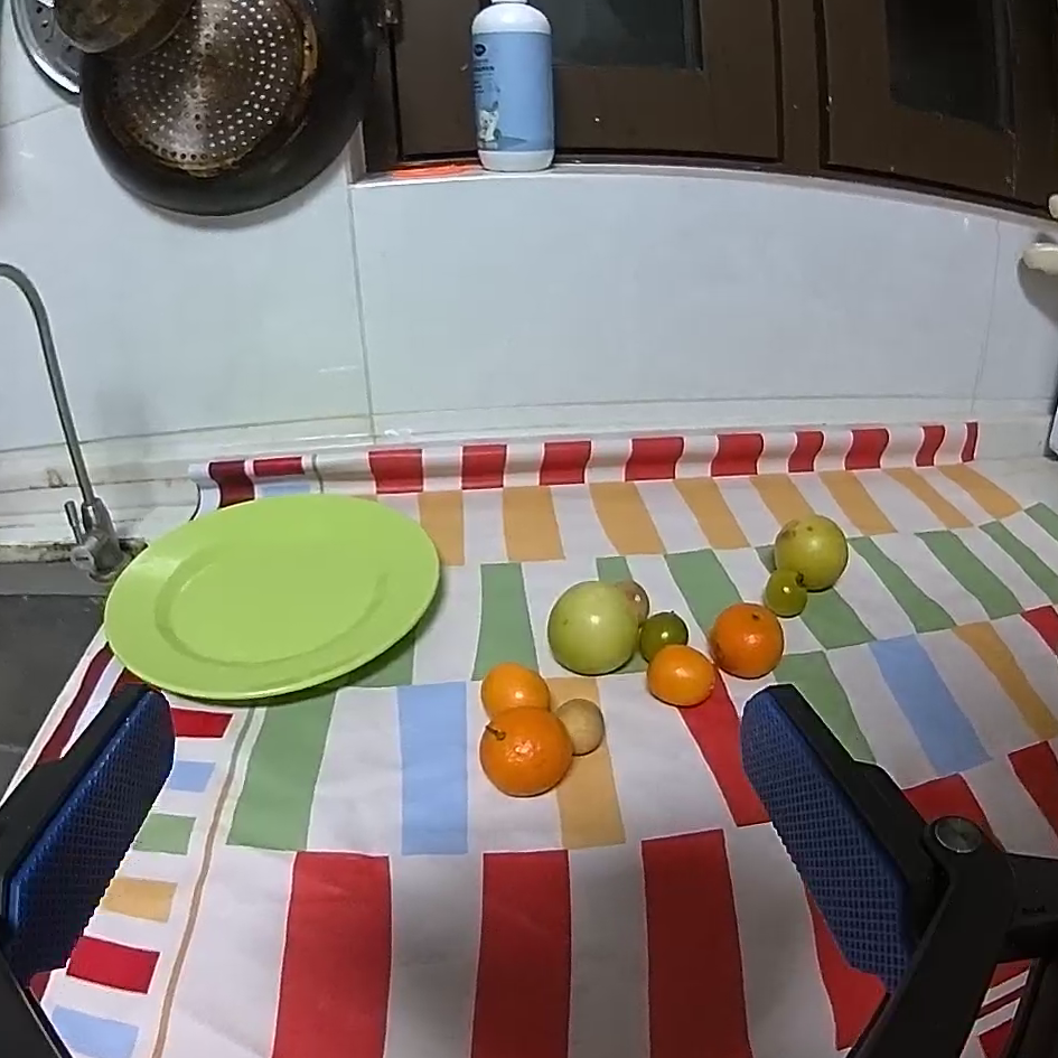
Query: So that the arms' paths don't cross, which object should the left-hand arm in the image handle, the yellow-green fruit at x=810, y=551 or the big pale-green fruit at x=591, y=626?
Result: the big pale-green fruit
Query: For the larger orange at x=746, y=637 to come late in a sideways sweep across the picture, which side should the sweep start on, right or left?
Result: left
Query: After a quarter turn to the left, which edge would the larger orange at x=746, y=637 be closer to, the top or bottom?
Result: top
